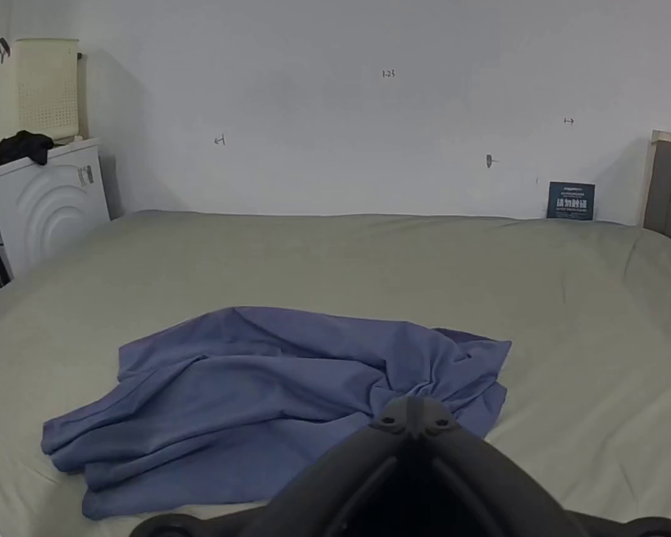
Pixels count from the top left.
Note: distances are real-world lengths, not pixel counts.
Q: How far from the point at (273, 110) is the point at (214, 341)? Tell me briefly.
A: Straight line: 0.898 m.
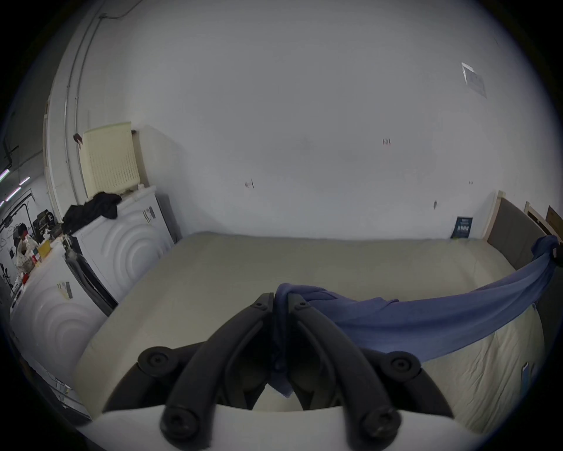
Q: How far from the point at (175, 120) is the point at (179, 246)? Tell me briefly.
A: Straight line: 0.711 m.
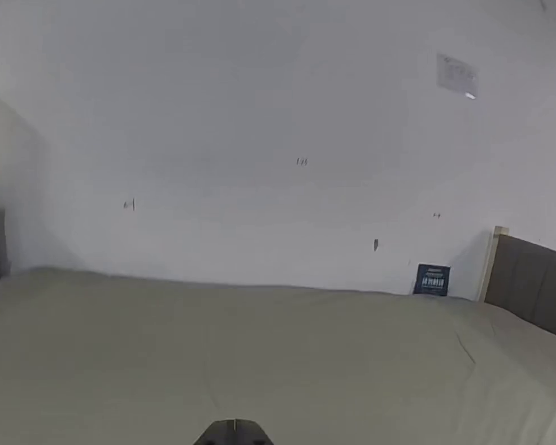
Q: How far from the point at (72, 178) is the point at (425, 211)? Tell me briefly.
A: Straight line: 1.430 m.
